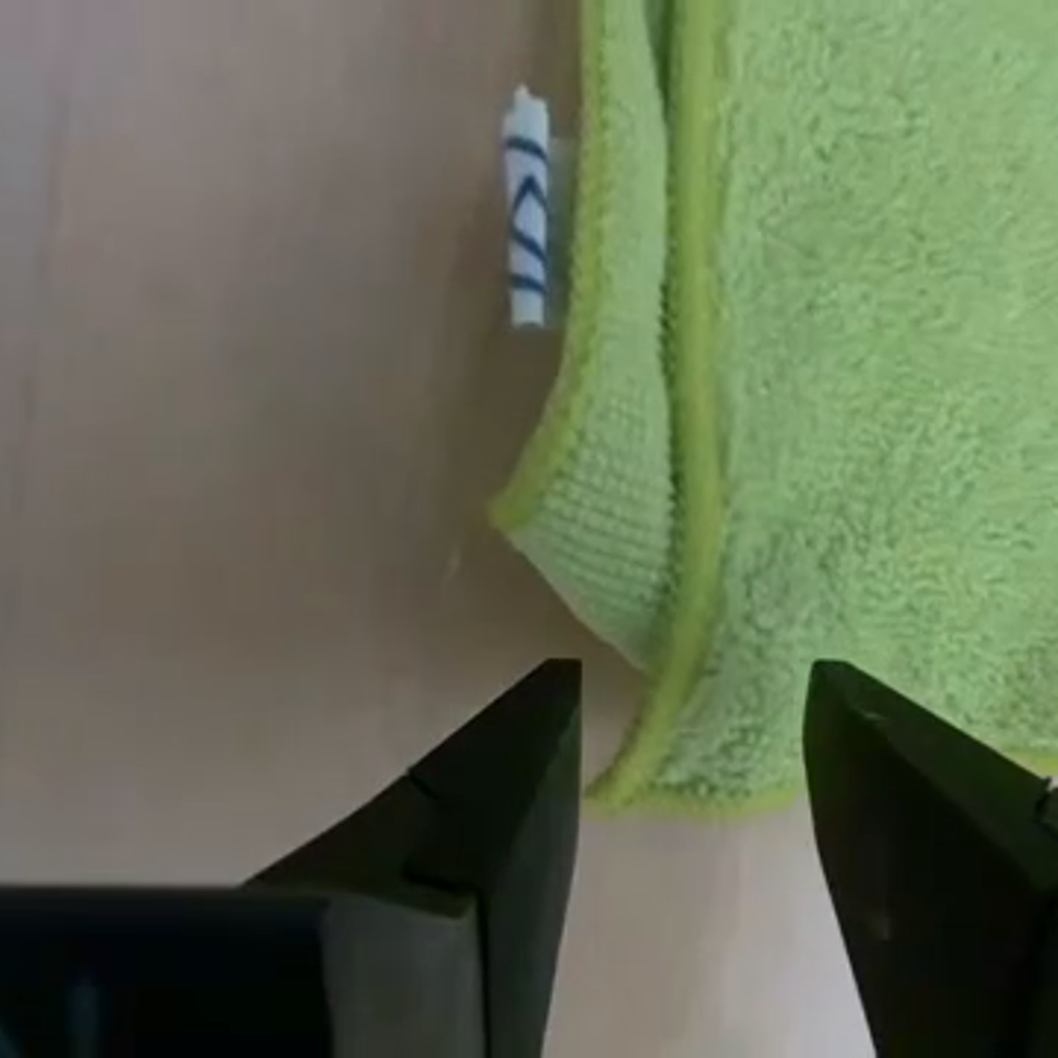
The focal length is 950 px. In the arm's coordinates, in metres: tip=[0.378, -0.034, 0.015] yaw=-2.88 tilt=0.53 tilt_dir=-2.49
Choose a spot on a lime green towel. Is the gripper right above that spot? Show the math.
Lime green towel: at (956, 383)
Where the gripper would land: (670, 687)
Offset right in the image ≈ 0.051 m
Offset up in the image ≈ 0.036 m
Image right, in the arm's axes = (cos(yaw), sin(yaw)) = (cos(-2.88), sin(-2.88)) = (-0.966, -0.259)
Image up, in the arm's axes = (-sin(yaw), cos(yaw)) = (0.259, -0.966)
Move = offset right × image right + offset up × image up = 0.051 × (-0.966, -0.259) + 0.036 × (0.259, -0.966) = (-0.040, -0.048) m
Goal = tip + move = (0.378, -0.034) + (-0.040, -0.048) = (0.338, -0.082) m
Length of the move = √((-0.040)² + (-0.048)²) = 0.062 m
Lined up (within 0.02 m)? 0.062 ≥ 0.02, so no
